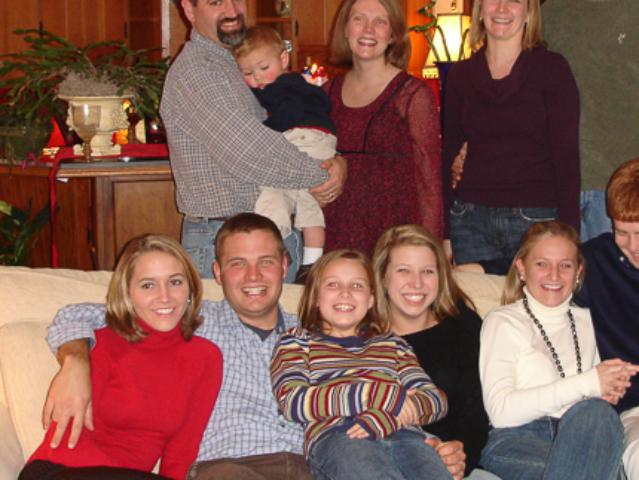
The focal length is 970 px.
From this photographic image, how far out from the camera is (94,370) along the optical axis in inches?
92.3

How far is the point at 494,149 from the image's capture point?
2759mm

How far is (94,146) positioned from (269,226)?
190cm

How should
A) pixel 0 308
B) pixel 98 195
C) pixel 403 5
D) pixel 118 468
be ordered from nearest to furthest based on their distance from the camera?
1. pixel 118 468
2. pixel 0 308
3. pixel 98 195
4. pixel 403 5

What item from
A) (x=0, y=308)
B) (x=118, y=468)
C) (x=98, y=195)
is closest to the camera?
(x=118, y=468)

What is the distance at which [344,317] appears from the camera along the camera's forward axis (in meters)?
2.47

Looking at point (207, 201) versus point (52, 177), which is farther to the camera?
point (52, 177)

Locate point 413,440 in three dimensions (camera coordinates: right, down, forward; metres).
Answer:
(0.23, 0.48, 2.36)

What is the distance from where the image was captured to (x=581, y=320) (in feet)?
8.36

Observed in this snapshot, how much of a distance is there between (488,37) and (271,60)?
2.43 feet

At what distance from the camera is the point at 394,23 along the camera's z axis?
9.31 ft

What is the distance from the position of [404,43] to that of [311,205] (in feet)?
1.86

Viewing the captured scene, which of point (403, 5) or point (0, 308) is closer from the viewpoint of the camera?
point (0, 308)

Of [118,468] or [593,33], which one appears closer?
[118,468]

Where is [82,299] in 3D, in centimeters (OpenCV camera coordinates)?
(-63, 16, 267)

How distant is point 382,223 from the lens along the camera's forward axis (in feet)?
9.53

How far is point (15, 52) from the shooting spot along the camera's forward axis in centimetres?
524

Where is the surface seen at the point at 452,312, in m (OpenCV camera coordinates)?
(0.36, 0.19, 2.58)

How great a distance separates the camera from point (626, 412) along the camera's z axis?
2513 millimetres

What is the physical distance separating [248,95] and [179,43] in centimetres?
337

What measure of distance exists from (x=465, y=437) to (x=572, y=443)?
352 millimetres

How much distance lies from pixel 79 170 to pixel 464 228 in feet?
6.32

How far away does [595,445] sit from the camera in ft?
7.19
